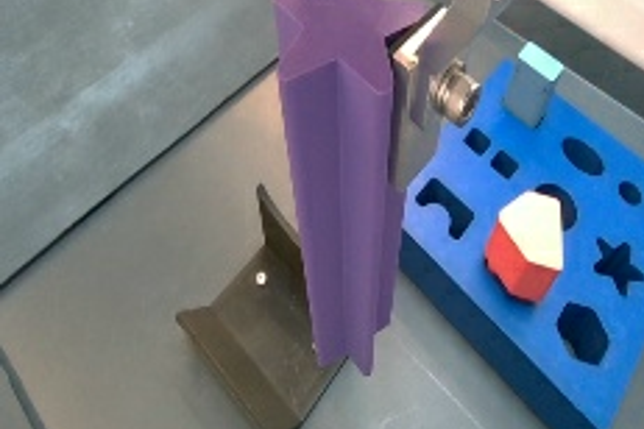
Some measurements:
Operator: If this photo were cropped to just its left half, would most of the red-orange block at (525, 249) survive the crop?
Robot: no
Operator: Which side of the red-orange block at (525, 249) do I nudge, right or left, so it ends up closer to the middle of the image?
Robot: right
